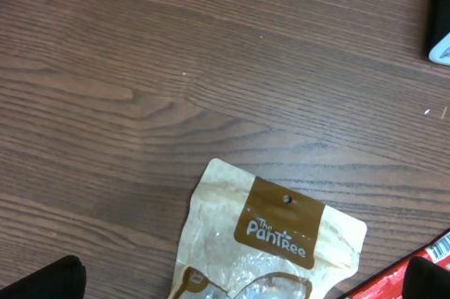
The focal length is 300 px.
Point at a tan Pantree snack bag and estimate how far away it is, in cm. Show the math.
Pixel: (269, 249)
Endpoints: (179, 244), (327, 290)
Apparent size = √((327 − 179)² + (290 − 244)²) = 155 px
Actual size ≈ 13.6 cm
Depth = focal length × actual size / apparent size = 300 × 13.6 / 155 = 26.3 cm
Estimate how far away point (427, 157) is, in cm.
28.8
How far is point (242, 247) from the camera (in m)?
0.245
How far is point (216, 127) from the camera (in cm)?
28.4
